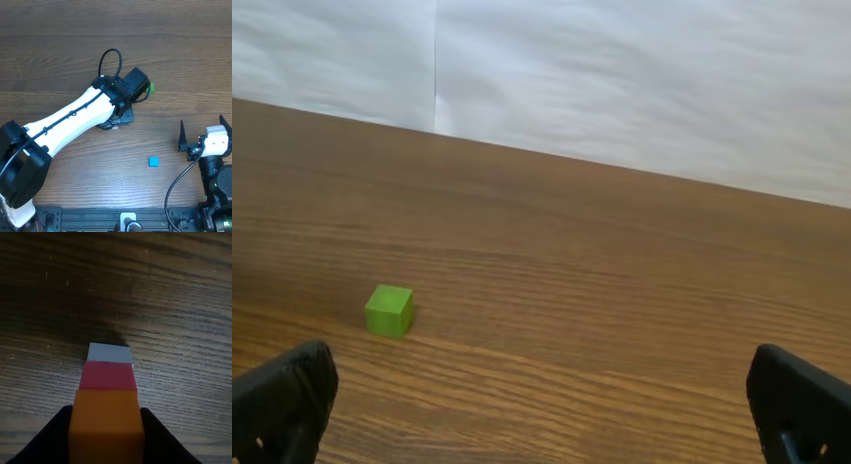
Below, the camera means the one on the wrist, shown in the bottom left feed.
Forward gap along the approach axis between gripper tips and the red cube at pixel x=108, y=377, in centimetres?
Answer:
~1.7 centimetres
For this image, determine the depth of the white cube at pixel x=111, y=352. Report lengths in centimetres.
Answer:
~13.8 centimetres
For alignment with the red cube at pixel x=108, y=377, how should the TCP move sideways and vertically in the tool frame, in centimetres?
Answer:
right by 0.1 centimetres / up by 1.0 centimetres
